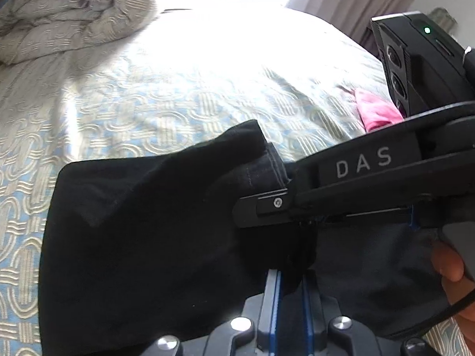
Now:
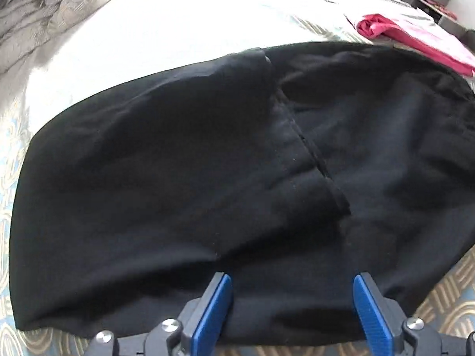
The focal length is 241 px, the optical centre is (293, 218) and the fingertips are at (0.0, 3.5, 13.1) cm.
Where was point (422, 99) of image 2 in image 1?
[404, 228]
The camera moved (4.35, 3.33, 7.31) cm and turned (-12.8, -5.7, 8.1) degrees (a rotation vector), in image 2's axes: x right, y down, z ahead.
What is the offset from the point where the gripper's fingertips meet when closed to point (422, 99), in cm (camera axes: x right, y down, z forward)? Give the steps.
In image 1: (404, 228)
Lens distortion: too large to triangulate
Estimated depth ≈ 20.0 cm
Right of the camera ≈ 13.3 cm
Down from the camera ≈ -12.4 cm
From the fingertips = (right, down, depth) − fingertips = (13.3, -12.4, 20.0) − (0.0, 3.5, 13.1) = (13.3, -15.9, 6.9) cm
If I closed now, would that point be between the fingertips? no
